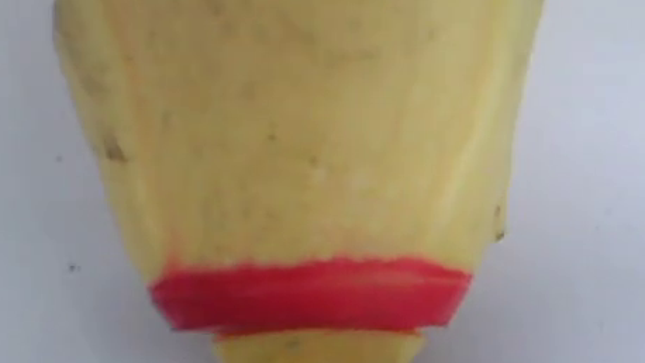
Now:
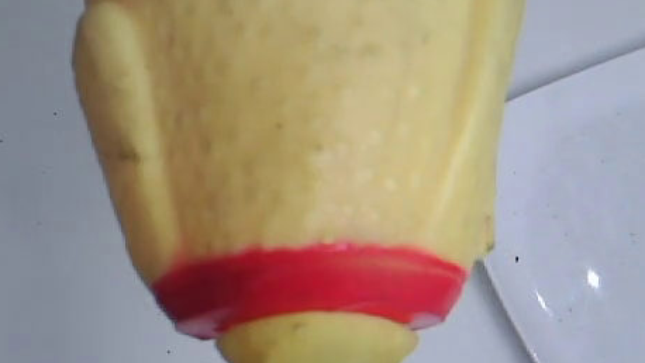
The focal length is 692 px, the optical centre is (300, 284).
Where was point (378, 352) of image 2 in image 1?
moved
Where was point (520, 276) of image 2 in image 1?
out of view
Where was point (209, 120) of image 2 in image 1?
moved
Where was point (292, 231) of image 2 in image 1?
moved
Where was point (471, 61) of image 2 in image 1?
moved
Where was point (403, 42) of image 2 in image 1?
moved
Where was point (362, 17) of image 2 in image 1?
moved
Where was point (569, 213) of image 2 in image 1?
out of view
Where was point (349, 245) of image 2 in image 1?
moved
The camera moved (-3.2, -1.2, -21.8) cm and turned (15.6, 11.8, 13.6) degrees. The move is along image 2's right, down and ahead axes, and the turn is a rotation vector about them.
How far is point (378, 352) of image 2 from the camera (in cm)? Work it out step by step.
In image 1: it moved, so can't triangulate
Depth ≈ 10.7 cm
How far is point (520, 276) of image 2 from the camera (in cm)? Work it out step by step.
In image 1: out of view, so can't triangulate
Depth ≈ 37.5 cm
